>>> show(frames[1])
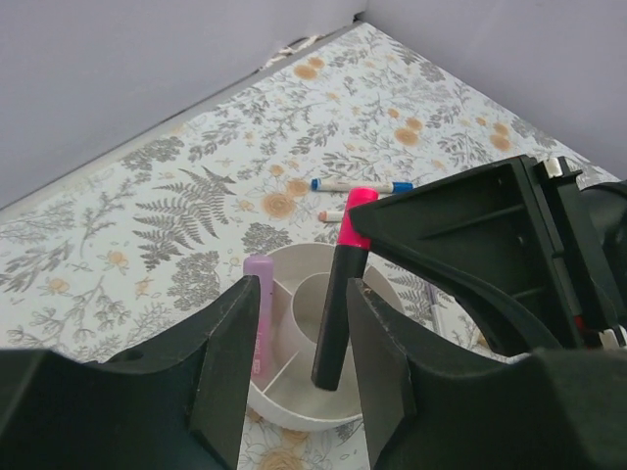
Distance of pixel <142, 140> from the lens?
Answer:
~49.7 cm
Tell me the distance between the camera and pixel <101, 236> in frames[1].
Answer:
~40.5 cm
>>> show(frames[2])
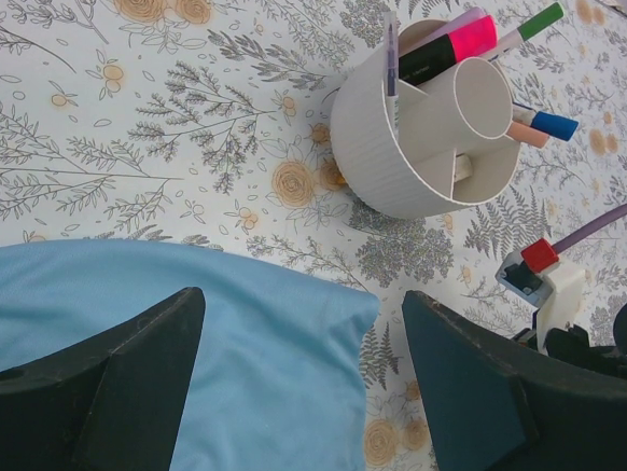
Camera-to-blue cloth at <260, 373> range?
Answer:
~30.2 cm
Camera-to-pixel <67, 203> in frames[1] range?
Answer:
~41.8 cm
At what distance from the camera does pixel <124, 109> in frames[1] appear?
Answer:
~47.5 cm
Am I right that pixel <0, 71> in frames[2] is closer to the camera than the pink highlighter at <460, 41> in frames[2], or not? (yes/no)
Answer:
Yes
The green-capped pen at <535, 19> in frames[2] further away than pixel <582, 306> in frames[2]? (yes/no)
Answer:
No
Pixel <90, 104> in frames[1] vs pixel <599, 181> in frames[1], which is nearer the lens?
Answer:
Pixel <90, 104> in frames[1]
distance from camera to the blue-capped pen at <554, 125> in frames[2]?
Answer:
~34.0 cm
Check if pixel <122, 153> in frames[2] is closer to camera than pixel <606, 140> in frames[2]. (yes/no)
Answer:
Yes
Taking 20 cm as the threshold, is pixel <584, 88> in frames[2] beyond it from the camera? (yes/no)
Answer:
Yes
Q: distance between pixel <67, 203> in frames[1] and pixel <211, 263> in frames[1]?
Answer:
~17.3 cm
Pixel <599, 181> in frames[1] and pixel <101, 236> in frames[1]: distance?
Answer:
~77.7 cm
